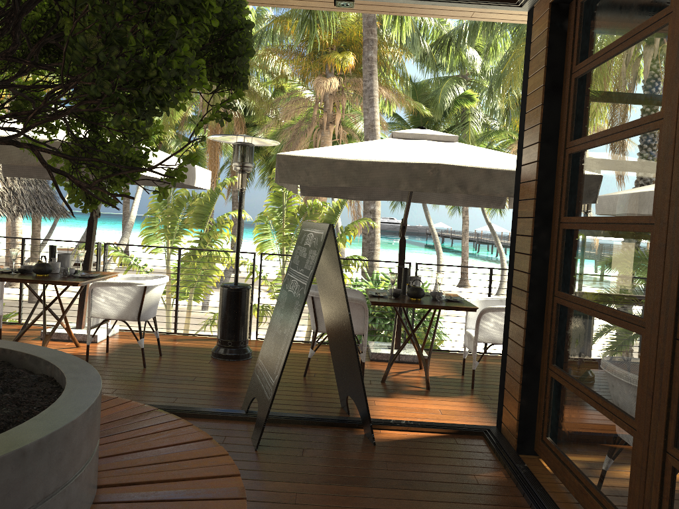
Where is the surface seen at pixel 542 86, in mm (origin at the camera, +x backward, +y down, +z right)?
(-3695, -986, 1273)

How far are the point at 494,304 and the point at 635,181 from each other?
310 centimetres

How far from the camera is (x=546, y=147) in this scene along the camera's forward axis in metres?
3.67

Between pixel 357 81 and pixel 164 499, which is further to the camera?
pixel 357 81

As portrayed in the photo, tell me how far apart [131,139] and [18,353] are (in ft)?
4.53

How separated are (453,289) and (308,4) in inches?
1313

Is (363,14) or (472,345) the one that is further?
(363,14)

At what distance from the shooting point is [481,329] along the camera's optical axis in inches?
205

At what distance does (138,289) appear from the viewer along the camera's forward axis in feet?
16.9

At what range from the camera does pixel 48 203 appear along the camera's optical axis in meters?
17.9

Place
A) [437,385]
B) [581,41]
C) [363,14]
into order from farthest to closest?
[363,14] → [437,385] → [581,41]

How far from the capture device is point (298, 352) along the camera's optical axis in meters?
6.19

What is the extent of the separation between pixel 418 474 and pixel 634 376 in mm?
1346

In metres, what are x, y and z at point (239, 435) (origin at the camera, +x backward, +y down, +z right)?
(-3.77, 1.23, -0.64)

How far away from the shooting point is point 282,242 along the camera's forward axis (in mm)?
12549

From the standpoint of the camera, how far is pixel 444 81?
32725 mm

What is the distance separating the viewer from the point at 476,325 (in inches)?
205

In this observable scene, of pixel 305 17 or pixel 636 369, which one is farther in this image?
pixel 305 17

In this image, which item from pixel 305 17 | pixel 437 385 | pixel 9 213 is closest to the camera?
pixel 437 385

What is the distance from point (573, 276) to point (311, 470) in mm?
1852

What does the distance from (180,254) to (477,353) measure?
354 centimetres

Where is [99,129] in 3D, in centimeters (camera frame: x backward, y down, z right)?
(-258, -50, -105)

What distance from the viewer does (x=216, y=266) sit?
11.3 meters
